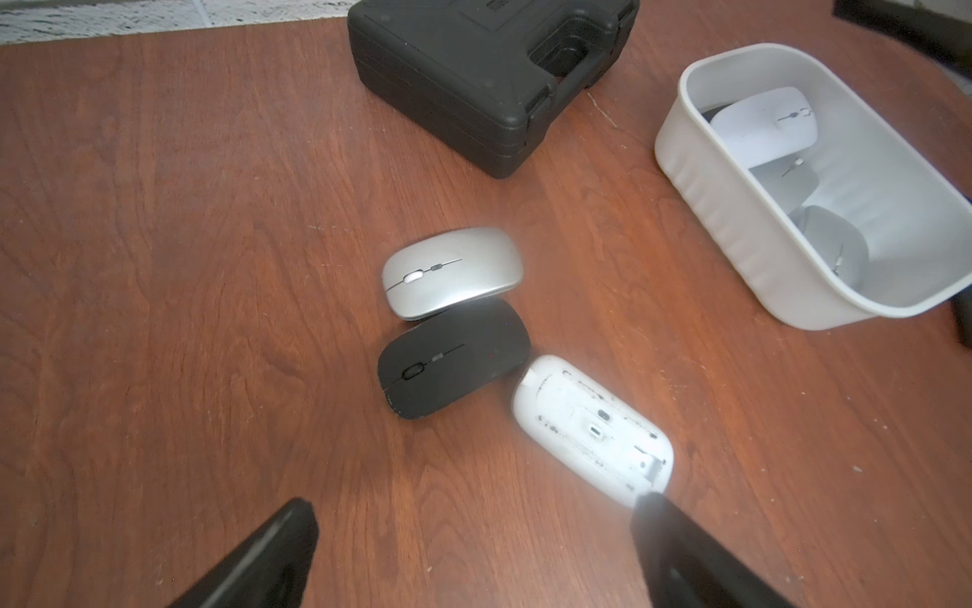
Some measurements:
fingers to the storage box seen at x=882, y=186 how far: ~44.3 cm
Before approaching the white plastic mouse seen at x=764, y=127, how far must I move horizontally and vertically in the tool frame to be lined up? 25.0 cm right / 8.8 cm up
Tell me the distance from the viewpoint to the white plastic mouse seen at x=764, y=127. ~29.8 cm
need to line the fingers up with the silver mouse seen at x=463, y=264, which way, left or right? left
